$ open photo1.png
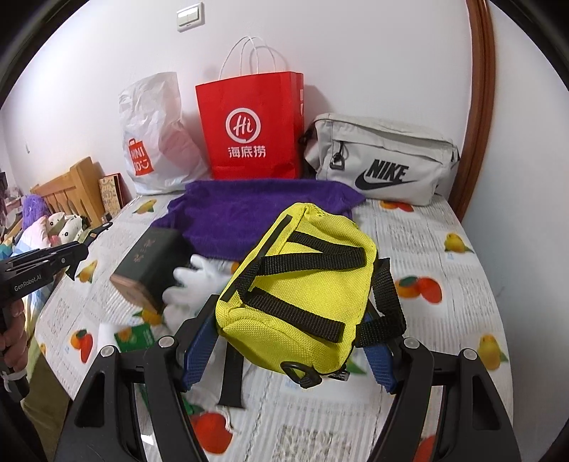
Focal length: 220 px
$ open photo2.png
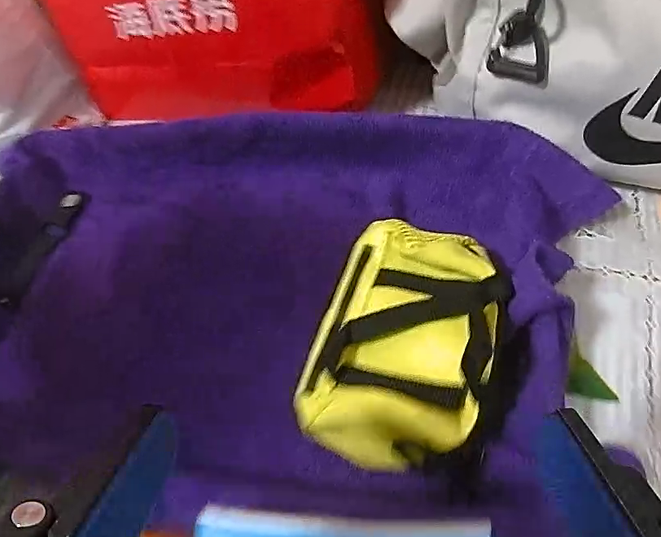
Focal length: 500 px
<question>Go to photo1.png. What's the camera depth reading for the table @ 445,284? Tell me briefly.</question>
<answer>It's about 283 mm away.</answer>
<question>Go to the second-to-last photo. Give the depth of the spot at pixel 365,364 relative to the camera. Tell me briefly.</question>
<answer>The spot at pixel 365,364 sits about 214 mm away.</answer>
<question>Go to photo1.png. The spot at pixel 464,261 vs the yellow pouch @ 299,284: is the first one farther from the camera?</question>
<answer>Yes</answer>
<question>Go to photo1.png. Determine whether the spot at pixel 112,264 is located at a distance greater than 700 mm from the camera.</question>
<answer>No</answer>
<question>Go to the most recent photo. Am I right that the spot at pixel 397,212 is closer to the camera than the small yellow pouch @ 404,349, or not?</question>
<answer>No</answer>
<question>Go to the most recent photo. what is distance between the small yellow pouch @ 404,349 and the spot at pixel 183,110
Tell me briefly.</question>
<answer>Just about 248 mm.</answer>
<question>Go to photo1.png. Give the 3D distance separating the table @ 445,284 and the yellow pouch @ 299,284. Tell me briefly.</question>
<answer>307 mm</answer>
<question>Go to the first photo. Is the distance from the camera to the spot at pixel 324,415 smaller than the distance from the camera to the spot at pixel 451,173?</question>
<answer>Yes</answer>
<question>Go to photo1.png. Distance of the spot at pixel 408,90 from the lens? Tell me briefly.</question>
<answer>Looks like 404 mm.</answer>
